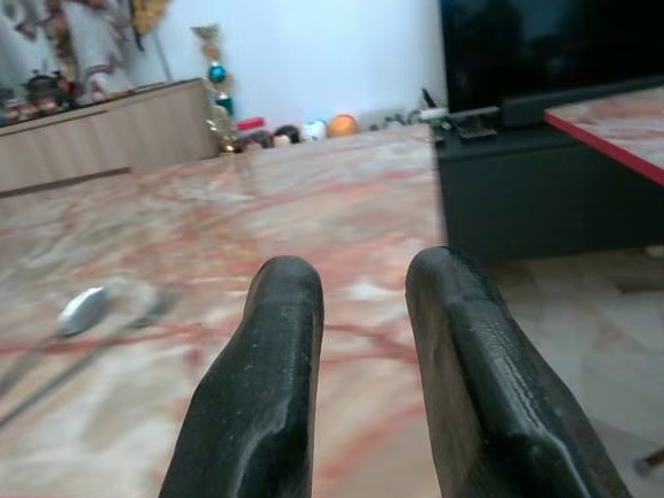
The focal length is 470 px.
Which object, point (434,411) or point (90,261), has more distance to the camera? Answer: Point (90,261).
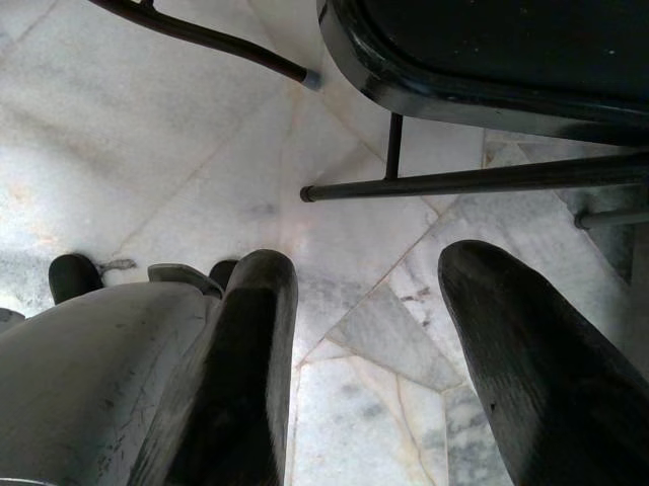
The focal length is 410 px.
Which object, point (318,303) or point (436,26), has more distance to the camera? Answer: Point (318,303).
